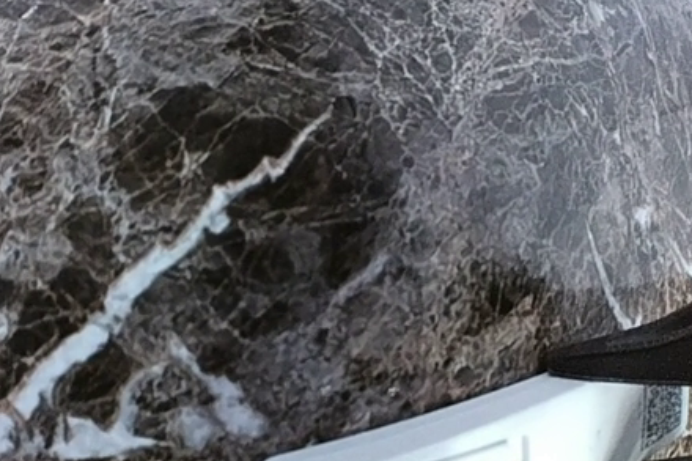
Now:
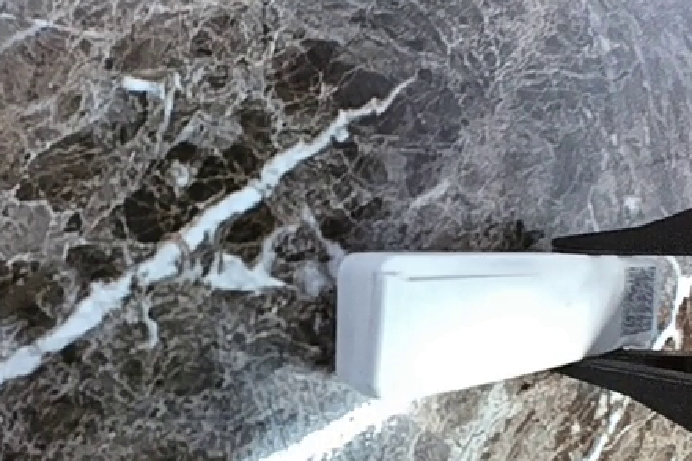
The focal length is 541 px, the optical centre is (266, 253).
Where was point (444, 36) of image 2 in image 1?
[371, 43]
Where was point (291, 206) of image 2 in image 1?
[153, 340]
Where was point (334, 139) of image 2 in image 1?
[207, 231]
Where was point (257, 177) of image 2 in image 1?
[99, 308]
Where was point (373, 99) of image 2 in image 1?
[265, 160]
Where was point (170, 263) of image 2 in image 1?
[4, 437]
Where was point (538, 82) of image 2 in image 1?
[513, 81]
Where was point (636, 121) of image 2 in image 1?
[643, 107]
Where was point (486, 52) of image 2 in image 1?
[436, 53]
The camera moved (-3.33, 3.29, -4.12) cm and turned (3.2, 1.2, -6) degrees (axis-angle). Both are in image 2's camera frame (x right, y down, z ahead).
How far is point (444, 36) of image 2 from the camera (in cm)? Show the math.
In image 1: (371, 43)
Lens distortion: too large to triangulate
Estimated depth ~ 17.2 cm
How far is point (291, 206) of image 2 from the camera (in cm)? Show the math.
In image 1: (153, 340)
Lens distortion: small
With the camera's turn undone = (153, 340) rotated by (-3.2, -1.2, 6) degrees = (130, 359)
Disparity in x = 130 - 291 = -161 px
Pixels from centre = 130 - 266 = -136 px
Depth = (focal length * move right - pixels from centre * move ahead) / disparity = (541 * (-3.33) - (-136) * (-4.12)) / (-161) = (-1801.53 - 560.32) / (-161) = -2361.85 / (-161) = 14.7 cm
